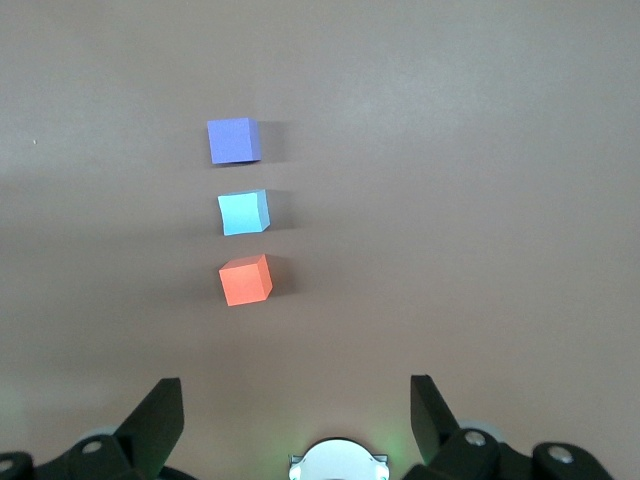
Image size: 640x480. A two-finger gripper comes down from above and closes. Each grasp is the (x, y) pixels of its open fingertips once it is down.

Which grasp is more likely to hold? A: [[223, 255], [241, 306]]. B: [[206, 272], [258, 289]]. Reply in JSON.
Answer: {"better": "A", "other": "finger_hits_object"}

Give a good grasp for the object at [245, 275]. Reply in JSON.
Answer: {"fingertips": [[236, 253], [254, 303]]}

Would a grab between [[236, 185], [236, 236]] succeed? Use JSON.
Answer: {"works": true}

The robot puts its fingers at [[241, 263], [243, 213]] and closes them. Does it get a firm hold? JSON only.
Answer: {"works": false, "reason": "finger_hits_object"}

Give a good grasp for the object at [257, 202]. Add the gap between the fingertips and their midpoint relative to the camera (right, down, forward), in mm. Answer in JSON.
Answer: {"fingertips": [[221, 224], [271, 201]], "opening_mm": 89, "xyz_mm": [-118, -44, 597]}

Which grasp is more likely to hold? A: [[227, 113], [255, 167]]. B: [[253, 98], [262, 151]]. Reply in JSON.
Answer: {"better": "A", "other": "finger_hits_object"}

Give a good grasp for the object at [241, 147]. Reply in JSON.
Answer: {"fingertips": [[208, 144], [264, 136]]}

